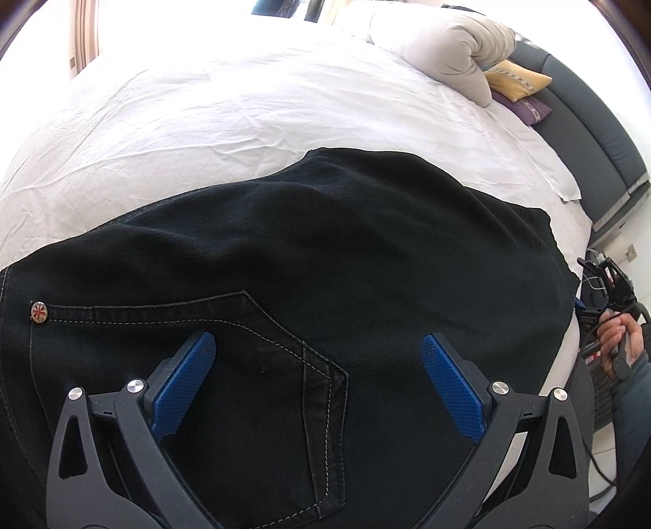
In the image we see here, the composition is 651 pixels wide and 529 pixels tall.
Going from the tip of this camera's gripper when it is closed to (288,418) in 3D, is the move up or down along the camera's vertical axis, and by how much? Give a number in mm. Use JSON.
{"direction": "down", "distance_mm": 44}

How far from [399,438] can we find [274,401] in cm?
7.5

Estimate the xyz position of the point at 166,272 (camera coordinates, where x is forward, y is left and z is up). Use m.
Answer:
(0.112, 0.081, -0.005)

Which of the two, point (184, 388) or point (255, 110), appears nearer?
point (184, 388)

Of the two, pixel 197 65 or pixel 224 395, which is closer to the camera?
pixel 224 395

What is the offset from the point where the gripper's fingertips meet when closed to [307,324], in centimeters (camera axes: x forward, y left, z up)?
(0.3, 0.8, 0.2)

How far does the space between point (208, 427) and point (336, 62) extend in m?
0.642

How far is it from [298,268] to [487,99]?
1.118 metres

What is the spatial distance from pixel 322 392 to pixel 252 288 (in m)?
0.066

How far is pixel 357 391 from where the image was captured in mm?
124

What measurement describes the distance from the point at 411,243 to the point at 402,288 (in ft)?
0.119

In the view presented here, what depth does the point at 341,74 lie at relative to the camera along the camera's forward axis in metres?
0.383

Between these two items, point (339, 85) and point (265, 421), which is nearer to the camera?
point (265, 421)

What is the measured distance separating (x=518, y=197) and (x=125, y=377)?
0.570m

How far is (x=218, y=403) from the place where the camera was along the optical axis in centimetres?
10.3

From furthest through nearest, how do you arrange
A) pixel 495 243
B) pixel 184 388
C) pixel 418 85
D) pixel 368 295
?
1. pixel 418 85
2. pixel 495 243
3. pixel 368 295
4. pixel 184 388

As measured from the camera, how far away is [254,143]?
20.1cm

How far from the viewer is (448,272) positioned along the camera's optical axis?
17.8cm

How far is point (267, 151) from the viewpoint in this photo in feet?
0.655

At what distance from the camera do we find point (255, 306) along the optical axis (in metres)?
0.126

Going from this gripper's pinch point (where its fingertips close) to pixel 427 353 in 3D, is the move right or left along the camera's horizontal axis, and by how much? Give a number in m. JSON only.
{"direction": "right", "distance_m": 0.049}

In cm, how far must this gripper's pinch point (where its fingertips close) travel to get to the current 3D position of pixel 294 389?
3.6

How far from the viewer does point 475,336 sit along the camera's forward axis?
0.523 feet

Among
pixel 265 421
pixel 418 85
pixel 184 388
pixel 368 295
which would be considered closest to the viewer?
pixel 184 388

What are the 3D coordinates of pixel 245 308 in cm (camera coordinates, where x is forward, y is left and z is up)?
(12.4, 3.9, -2.4)

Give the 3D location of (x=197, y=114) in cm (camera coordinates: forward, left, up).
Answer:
(20.4, 12.9, 15.3)

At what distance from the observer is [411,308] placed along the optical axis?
0.156 metres
